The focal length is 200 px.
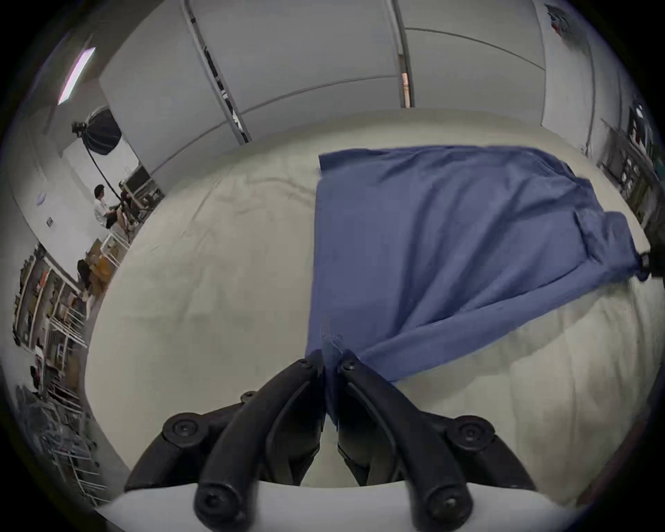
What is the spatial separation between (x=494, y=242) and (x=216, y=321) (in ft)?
1.099

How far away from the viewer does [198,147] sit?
39.05 inches

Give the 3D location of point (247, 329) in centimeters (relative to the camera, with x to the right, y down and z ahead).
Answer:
(-9.3, 6.9, 19.7)

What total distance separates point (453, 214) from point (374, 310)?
0.147 metres

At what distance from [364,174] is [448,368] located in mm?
274

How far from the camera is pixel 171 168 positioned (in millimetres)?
1075

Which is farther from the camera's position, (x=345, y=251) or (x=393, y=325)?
(x=345, y=251)

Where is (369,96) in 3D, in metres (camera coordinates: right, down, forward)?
(0.206, -0.967, 0.827)

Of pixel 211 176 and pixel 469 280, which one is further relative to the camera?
pixel 211 176

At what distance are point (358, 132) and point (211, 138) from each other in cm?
112.6

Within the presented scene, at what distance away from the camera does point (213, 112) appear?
2.684ft

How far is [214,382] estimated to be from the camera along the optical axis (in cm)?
16.8

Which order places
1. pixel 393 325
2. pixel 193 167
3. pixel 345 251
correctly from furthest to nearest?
pixel 193 167, pixel 345 251, pixel 393 325

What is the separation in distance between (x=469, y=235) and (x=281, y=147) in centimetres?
55.9

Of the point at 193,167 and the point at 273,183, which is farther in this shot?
the point at 193,167

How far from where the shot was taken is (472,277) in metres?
0.151

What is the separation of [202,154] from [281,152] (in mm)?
1079

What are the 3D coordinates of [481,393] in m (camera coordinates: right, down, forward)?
(0.124, 0.106, 0.109)

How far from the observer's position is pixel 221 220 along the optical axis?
339 millimetres

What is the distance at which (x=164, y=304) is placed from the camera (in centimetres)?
25.3

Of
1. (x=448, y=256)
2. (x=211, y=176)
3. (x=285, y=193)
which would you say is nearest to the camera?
(x=448, y=256)

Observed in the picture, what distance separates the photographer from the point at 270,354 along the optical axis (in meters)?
0.175

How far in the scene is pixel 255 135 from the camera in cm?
100.8
